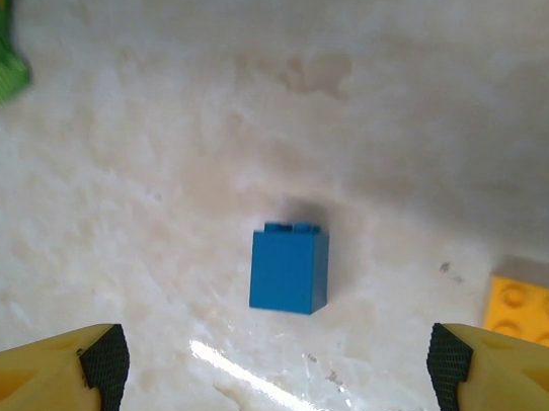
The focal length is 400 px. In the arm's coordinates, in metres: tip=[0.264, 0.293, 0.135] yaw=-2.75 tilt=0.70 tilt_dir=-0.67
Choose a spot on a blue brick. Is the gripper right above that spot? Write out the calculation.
Blue brick: pixel (289, 268)
Going straight down, the gripper lands at: (367, 294)
Error right in the image ≈ -0.032 m
Error up in the image ≈ 0.014 m
Image right, in the arm's axes = (cos(yaw), sin(yaw)) = (cos(-2.75), sin(-2.75)) = (-0.924, -0.382)
Image up, in the arm's axes = (-sin(yaw), cos(yaw)) = (0.382, -0.924)
Move = error right * image right + error up * image up = -0.032 * (-0.924, -0.382) + 0.014 * (0.382, -0.924) = (0.035, -0.001) m
New position = tip + move = (0.264, 0.293) + (0.035, -0.001) = (0.299, 0.292) m
Length of the move = sqrt(0.035^2 + (-0.001)^2) = 0.035 m
Lined up (within 0.02 m)? 0.035 >= 0.02, so no
